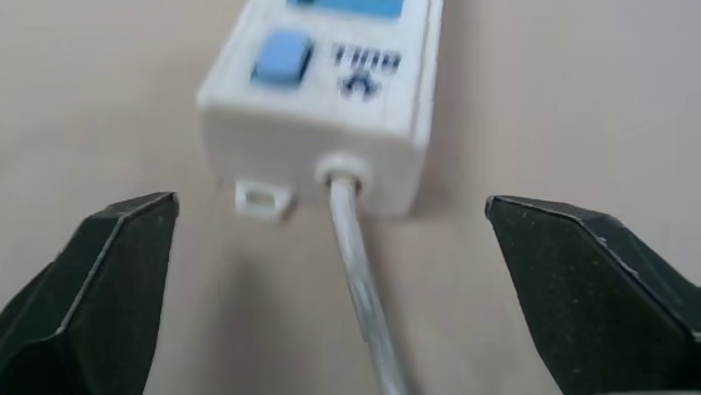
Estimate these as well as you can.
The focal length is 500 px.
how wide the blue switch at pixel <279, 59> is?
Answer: 1.2 cm
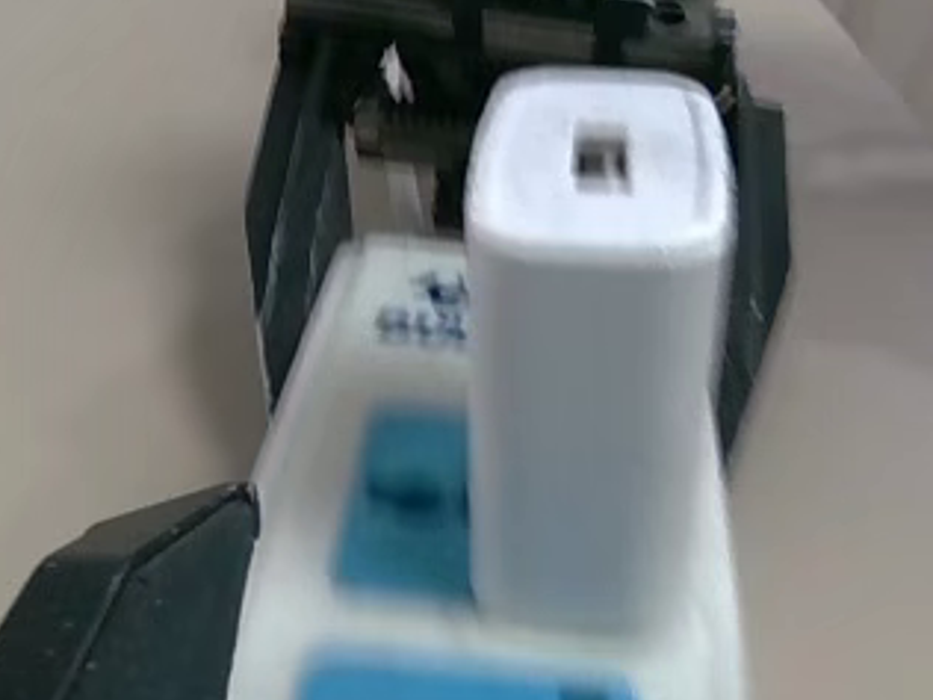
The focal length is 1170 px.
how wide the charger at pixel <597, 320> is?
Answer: 2.4 cm
